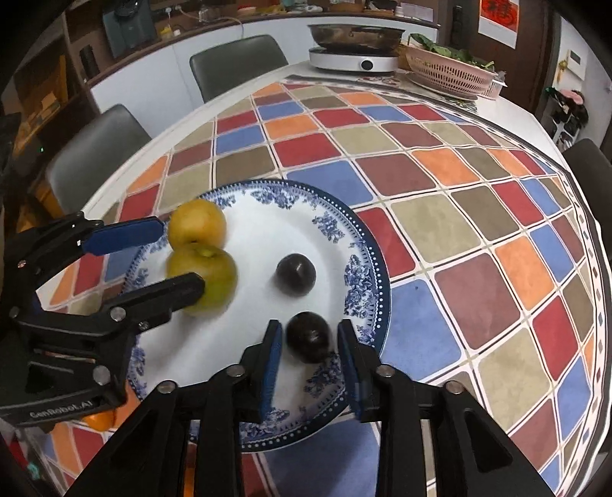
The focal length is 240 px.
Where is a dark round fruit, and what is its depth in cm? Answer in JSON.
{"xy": [309, 333], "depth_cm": 12.1}
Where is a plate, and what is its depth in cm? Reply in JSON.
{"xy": [275, 218], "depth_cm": 19.3}
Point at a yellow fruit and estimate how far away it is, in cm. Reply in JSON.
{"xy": [209, 261], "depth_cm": 12.7}
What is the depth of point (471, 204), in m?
0.20
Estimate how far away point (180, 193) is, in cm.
23.8
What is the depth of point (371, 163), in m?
0.23
